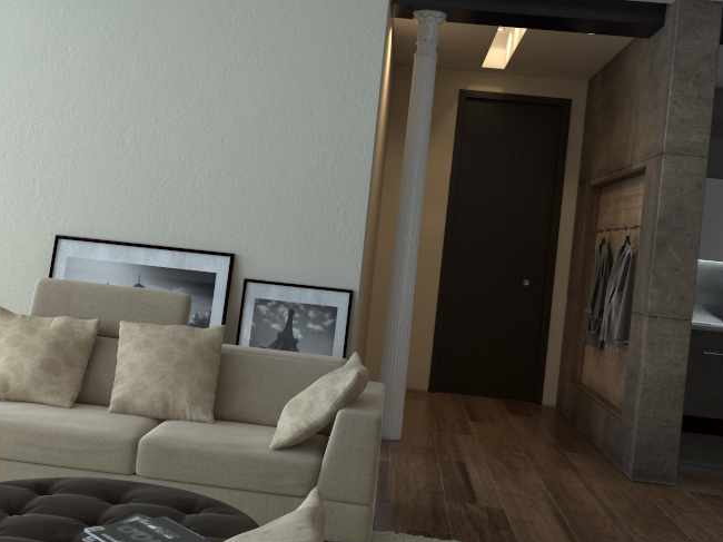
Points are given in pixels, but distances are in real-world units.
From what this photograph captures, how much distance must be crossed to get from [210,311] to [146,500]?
9.91 ft

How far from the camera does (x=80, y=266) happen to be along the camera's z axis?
20.6ft

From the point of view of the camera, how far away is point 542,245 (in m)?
9.21

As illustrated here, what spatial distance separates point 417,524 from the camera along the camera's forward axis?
184 inches

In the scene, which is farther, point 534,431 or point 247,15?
point 534,431

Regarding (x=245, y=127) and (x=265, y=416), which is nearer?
(x=265, y=416)

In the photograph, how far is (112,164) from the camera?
249 inches

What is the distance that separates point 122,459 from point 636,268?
3.82 metres

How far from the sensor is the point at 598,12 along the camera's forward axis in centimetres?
646

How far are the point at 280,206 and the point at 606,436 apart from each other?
279cm

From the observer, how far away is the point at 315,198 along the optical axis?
6.27 meters

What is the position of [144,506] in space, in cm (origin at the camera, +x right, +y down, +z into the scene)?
(-69, 75, 314)

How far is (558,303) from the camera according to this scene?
9125 mm

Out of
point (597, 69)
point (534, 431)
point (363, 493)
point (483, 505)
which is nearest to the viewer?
point (363, 493)

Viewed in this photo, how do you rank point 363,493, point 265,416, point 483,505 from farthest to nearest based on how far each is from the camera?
1. point 483,505
2. point 265,416
3. point 363,493

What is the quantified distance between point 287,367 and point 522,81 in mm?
5242

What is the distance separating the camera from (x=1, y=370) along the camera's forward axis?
14.7 feet

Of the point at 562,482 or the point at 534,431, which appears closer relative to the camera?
the point at 562,482

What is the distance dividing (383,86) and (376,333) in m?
3.08

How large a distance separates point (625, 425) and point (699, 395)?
2266mm

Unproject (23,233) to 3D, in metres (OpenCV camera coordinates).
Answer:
(-2.21, -0.25, 6.35)

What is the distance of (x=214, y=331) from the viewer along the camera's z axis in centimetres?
470

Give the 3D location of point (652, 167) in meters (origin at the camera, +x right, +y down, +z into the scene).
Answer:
(1.86, -0.67, 6.41)
